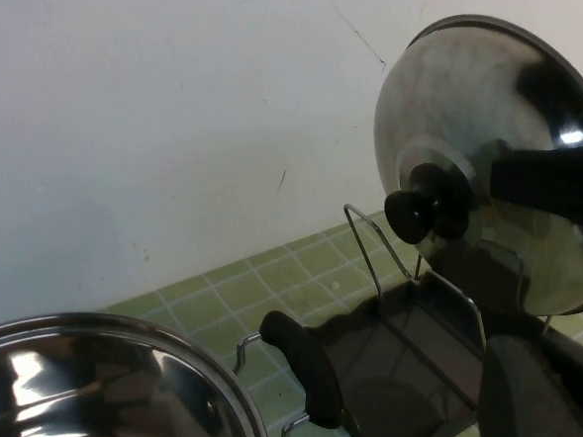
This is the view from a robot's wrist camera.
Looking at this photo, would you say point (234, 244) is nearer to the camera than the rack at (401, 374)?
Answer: no
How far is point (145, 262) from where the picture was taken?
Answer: ~58.5 centimeters
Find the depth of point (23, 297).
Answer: ~52.6 centimeters
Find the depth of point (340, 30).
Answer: ~57.3 centimeters
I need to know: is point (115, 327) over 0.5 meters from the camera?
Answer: no
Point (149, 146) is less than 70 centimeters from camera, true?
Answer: yes
